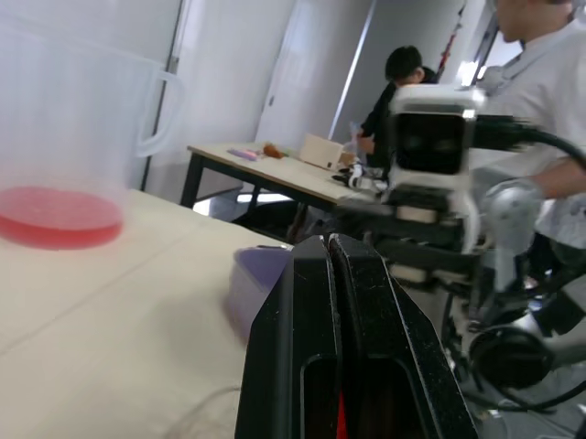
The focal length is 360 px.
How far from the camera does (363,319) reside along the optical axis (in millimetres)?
61

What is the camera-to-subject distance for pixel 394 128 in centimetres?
19.5

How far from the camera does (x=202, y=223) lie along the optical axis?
703mm

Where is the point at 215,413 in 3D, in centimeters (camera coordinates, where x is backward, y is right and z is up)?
(-29.2, -6.4, -15.9)

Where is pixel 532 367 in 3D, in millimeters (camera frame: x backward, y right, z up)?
(-293, 197, -122)

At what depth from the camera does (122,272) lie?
45.0 cm

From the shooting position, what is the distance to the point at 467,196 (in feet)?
0.64

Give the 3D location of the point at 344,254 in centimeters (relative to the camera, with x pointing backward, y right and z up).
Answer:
(-7.6, 1.1, -0.7)

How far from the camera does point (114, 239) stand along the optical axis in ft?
1.72

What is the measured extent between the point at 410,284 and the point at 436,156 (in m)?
0.07

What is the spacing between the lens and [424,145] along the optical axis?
19.0 centimetres

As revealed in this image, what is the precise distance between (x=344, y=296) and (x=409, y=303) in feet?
0.04

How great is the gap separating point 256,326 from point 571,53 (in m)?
1.13

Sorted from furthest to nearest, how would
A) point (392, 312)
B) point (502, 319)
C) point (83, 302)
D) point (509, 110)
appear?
point (509, 110)
point (83, 302)
point (502, 319)
point (392, 312)

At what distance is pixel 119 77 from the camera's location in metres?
0.43

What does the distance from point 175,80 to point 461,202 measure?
43.6 centimetres

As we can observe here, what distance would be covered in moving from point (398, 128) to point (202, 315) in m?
0.32

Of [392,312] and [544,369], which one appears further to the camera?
[544,369]

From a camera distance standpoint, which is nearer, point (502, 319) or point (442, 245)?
point (442, 245)

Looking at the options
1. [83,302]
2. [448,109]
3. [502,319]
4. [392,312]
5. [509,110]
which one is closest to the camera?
[392,312]

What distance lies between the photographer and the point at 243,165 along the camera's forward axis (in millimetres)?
1357

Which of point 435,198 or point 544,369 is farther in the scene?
point 544,369
